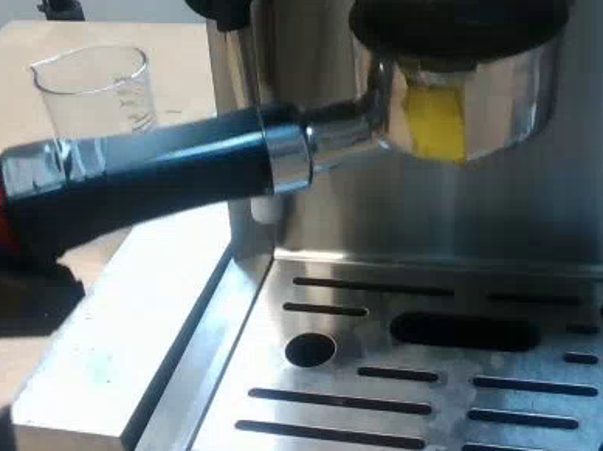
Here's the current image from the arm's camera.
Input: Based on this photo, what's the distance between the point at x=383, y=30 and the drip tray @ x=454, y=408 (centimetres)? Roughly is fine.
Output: 13
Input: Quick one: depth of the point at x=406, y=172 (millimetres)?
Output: 365
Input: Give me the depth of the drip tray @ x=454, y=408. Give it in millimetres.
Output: 319
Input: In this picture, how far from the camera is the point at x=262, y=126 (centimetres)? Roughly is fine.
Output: 27
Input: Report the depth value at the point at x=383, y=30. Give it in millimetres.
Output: 257
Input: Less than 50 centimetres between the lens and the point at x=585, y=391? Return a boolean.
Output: true
